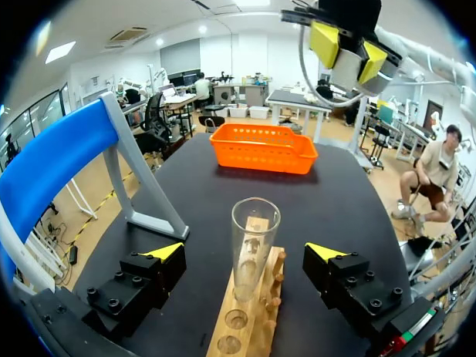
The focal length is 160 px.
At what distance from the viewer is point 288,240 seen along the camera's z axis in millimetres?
277

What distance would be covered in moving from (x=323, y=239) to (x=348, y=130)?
4.230 metres

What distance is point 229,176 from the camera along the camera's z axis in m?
0.442

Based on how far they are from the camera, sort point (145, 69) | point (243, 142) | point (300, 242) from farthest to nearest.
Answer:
1. point (145, 69)
2. point (243, 142)
3. point (300, 242)

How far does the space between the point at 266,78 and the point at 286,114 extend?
1064 mm

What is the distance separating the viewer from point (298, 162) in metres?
0.413

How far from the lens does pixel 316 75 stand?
3.850m

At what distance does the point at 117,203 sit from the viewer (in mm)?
1432

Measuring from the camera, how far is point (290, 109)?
12.813 ft

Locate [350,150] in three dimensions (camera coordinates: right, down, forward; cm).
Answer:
(166.9, -44.7, 200.0)

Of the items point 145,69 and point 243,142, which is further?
point 145,69

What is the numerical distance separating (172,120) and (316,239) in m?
2.933

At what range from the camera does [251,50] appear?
3.754 m

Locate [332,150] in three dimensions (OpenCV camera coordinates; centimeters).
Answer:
(38.0, -11.9, 57.5)

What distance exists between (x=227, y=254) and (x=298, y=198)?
0.212m

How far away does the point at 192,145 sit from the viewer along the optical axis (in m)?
0.607

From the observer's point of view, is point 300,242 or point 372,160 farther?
point 372,160
